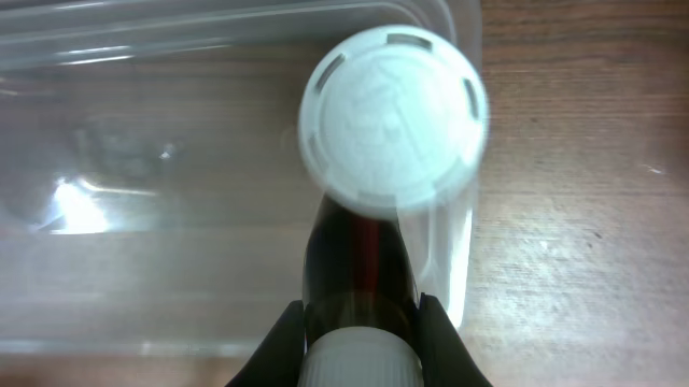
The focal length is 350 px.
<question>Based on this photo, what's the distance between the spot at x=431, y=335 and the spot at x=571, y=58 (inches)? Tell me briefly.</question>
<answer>My estimate is 7.2 in.</answer>
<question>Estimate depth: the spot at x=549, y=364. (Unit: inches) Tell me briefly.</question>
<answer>Maybe 10.0 in.</answer>
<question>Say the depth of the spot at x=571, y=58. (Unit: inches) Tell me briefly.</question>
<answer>I'd estimate 7.2 in.</answer>
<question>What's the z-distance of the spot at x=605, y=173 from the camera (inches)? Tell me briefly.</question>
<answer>8.0 in or so.</answer>
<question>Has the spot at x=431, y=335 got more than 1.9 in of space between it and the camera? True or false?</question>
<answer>True.</answer>
